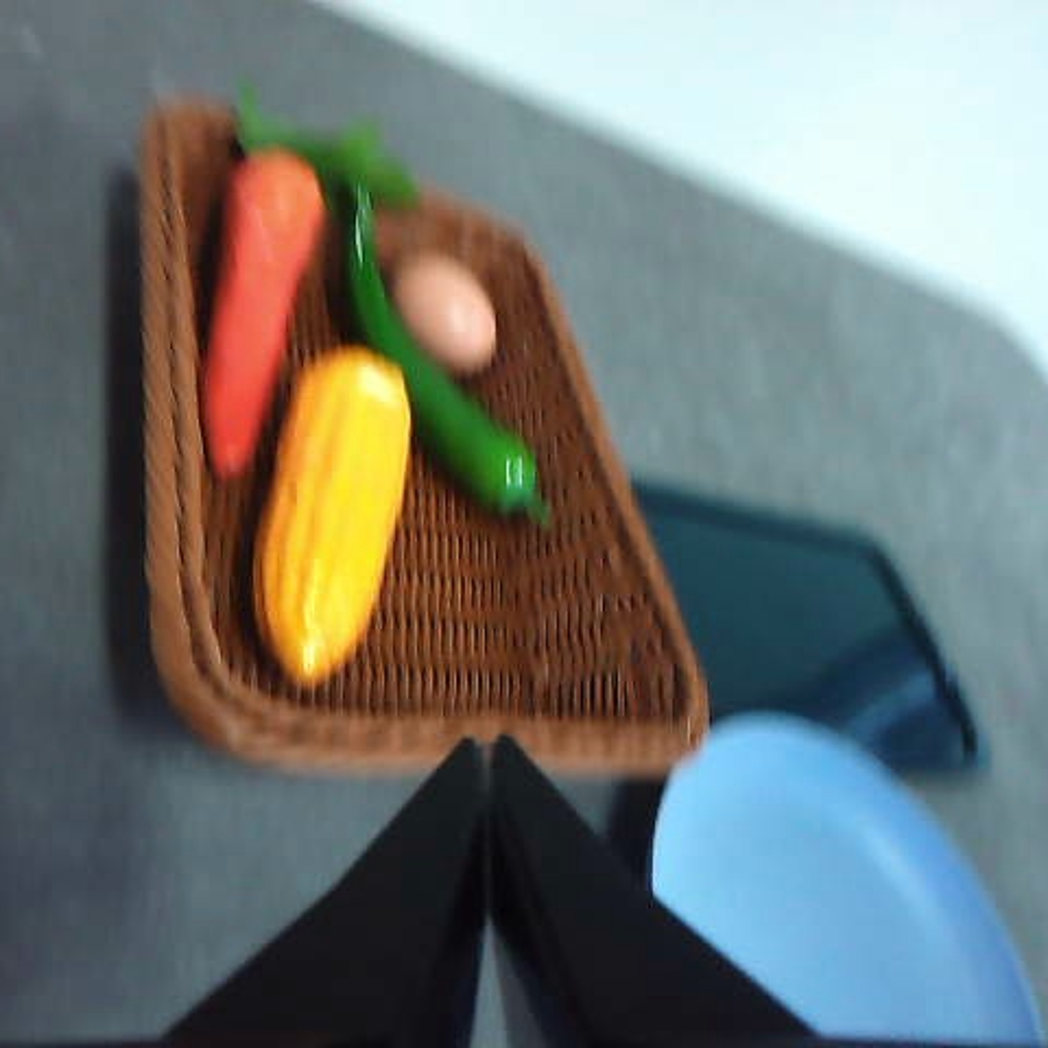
From the lens, the red-orange carrot at pixel (256, 304) is about 37.4 centimeters away.
The longest visible dimension of the small tan egg at pixel (444, 313) is 6.6 centimeters.
Between the basket at pixel (581, 634) and the corn at pixel (332, 516), the lens is nearest to the corn.
